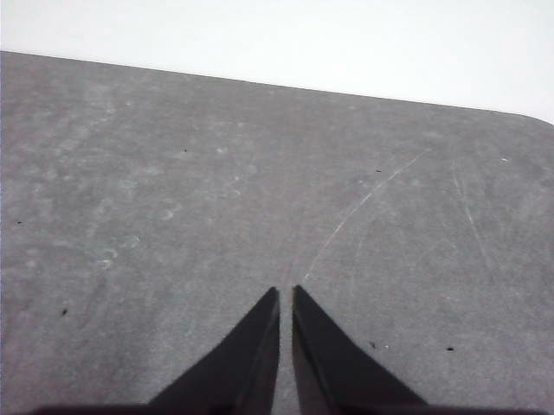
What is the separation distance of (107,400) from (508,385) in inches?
9.28

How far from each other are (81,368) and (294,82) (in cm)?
57.1

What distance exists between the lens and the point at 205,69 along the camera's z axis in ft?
2.195

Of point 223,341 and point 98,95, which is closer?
point 223,341

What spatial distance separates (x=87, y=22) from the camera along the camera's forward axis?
627mm

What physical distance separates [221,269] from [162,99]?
35.8 centimetres

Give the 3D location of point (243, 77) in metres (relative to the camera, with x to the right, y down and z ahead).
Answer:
(-0.070, -0.224, 0.676)

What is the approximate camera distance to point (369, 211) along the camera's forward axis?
389 mm

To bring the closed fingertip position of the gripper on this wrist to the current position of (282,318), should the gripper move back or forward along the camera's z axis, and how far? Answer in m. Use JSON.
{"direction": "forward", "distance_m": 0.140}

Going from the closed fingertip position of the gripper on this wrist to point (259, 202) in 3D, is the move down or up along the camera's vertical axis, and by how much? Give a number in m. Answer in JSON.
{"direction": "up", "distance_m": 0.033}

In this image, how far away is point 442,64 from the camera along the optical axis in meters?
0.660

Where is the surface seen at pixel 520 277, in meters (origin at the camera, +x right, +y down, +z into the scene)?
(0.202, 0.061, 0.335)

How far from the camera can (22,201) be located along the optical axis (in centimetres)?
33.0

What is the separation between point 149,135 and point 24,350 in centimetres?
29.6

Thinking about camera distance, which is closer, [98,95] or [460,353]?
[460,353]

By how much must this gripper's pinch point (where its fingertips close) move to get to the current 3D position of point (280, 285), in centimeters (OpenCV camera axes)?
(-0.4, 3.0, 16.7)

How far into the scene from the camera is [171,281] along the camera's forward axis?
27.9 cm

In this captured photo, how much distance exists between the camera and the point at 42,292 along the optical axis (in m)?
0.254

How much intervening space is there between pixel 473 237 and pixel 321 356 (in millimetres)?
343

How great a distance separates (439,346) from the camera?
0.262 metres

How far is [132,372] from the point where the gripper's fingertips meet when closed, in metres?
0.143

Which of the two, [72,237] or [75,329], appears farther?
[72,237]

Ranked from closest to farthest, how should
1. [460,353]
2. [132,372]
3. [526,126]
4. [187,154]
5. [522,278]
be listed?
[132,372] → [460,353] → [522,278] → [187,154] → [526,126]

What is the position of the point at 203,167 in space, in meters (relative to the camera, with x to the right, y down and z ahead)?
(-0.086, -0.042, 0.418)

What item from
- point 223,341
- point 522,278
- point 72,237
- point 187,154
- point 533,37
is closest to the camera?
point 223,341

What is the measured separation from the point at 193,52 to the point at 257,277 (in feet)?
1.617

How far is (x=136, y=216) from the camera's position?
1.094 feet
